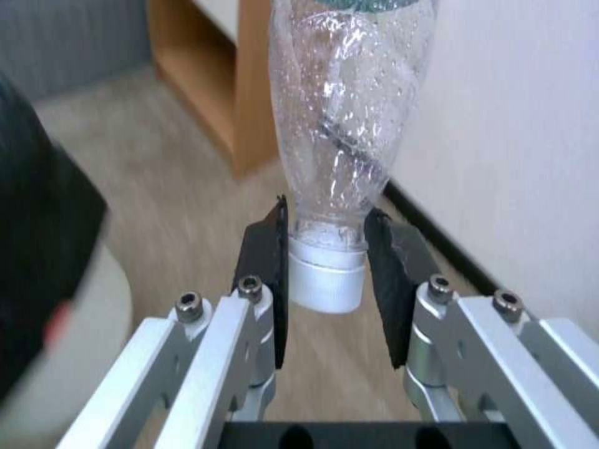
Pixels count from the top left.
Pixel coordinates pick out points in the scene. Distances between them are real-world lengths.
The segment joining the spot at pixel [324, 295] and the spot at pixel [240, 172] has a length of 679 mm.
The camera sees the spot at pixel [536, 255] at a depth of 635 mm.
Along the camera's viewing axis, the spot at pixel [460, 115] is 657 mm out.
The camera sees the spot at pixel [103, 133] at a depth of 784 mm.
